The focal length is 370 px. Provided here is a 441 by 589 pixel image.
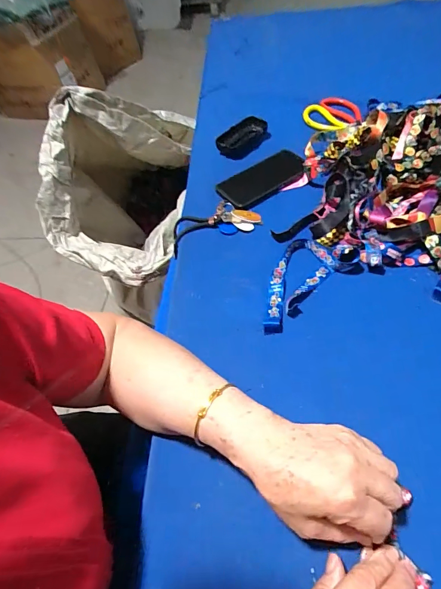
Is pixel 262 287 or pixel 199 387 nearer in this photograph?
pixel 199 387

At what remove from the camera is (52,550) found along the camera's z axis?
0.844 feet

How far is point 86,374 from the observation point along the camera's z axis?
0.389 meters

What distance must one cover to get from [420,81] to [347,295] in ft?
4.048

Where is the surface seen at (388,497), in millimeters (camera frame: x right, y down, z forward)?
(135, 163, 288)

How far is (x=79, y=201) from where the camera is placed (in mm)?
1118

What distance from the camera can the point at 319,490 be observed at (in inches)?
11.10

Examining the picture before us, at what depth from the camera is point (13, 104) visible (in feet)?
7.493

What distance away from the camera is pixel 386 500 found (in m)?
0.288

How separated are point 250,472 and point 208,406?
0.070 meters

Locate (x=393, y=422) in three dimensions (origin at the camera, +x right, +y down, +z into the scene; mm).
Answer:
(203, 150, 420)

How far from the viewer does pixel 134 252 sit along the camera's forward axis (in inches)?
41.95

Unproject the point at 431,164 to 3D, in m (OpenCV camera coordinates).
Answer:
(0.324, -0.199, 0.546)

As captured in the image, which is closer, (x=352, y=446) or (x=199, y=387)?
(x=352, y=446)

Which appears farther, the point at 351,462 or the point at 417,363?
the point at 417,363

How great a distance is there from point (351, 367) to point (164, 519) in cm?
26.8

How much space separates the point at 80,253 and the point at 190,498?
0.685 meters

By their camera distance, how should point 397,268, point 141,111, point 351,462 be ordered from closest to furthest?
point 351,462, point 397,268, point 141,111

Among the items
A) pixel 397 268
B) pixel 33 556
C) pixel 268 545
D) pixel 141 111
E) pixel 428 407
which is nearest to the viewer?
pixel 33 556

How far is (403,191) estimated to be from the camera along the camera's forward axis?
568 mm

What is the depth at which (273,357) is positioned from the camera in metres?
0.484

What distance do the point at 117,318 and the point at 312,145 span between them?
469mm

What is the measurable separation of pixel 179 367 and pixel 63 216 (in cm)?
67.5
